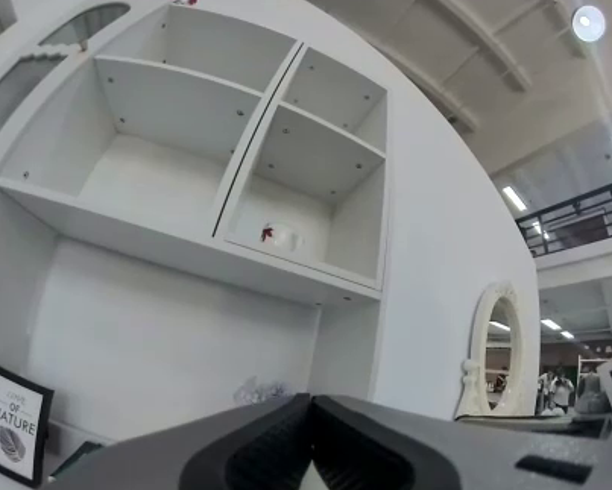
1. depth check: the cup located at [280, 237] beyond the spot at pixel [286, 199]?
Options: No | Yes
No
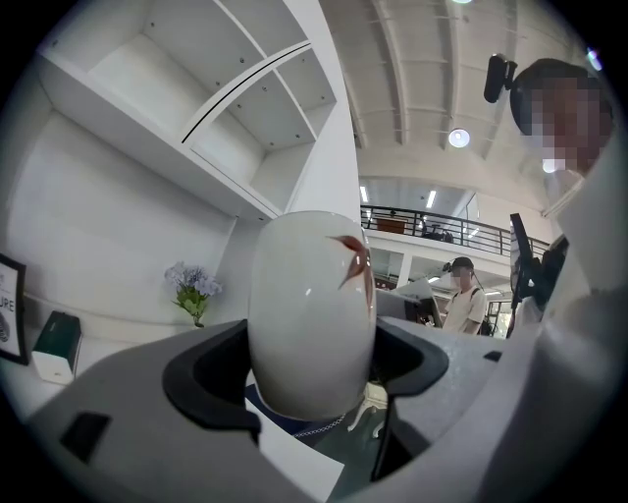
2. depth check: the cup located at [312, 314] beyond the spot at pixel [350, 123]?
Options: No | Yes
No
